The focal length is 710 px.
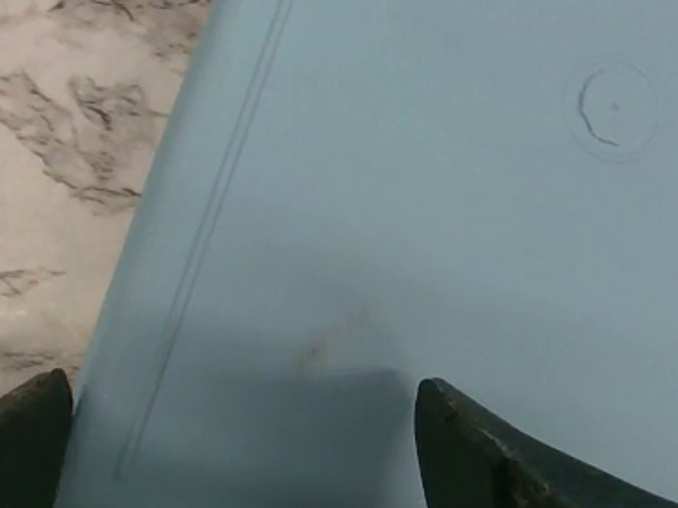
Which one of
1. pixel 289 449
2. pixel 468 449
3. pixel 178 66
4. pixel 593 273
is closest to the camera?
pixel 468 449

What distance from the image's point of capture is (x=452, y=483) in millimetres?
120

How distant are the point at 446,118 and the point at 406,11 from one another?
26 millimetres

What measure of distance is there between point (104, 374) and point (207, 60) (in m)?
0.071

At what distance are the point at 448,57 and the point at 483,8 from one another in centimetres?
1.5

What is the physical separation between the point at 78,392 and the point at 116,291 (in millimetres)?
23

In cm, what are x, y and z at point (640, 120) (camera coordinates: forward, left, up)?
(17.9, -7.1, 3.1)

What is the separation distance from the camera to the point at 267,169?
0.155 metres

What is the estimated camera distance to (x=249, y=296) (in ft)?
0.497

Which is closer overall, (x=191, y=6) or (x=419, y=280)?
(x=419, y=280)

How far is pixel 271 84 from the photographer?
15.7 cm

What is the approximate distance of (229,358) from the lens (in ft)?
0.490

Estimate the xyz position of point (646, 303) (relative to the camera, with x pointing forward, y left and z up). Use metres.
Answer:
(0.174, -0.072, -0.012)

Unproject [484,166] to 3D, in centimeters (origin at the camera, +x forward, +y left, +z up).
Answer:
(16.8, -3.3, 2.0)

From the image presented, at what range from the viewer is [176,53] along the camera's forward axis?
24.1 cm

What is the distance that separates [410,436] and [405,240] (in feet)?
0.143

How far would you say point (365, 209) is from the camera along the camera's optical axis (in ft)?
0.525

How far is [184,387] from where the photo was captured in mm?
146

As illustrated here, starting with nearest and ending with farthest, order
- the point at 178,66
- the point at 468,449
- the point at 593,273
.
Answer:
the point at 468,449
the point at 593,273
the point at 178,66

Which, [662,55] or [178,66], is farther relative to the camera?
[178,66]

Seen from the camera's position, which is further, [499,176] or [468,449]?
[499,176]

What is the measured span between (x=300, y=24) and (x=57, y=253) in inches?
4.52

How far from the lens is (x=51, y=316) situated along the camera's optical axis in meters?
0.220
